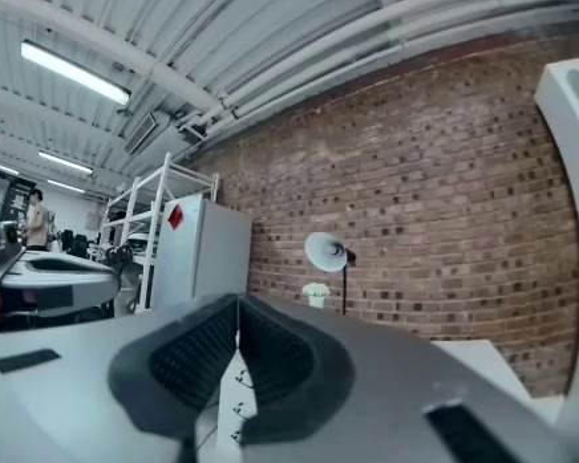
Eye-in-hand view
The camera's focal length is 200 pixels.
Q1. what depth is the lamp at (327, 251) at
In cm, please. Answer in a sentence.
A1. I'd estimate 74 cm.

Q2. closer to camera: the surface at (376, 269) or the surface at (109, 165)? Tell me briefly.
A2. Looks like the surface at (376, 269).

Q3. Farther one, the surface at (183, 295) or the surface at (252, 137)? Tell me briefly.
A3. The surface at (252, 137), I'd say.

Q4. Need the closer of the surface at (65, 121) and the surface at (206, 289) to the camera. Answer in a sentence.
A4. The surface at (206, 289) is in front.

Q5. Work out how far the surface at (243, 276) is from the camera's viewpoint. In cm, please. Tell me briefly.
A5. Estimated at 150 cm.

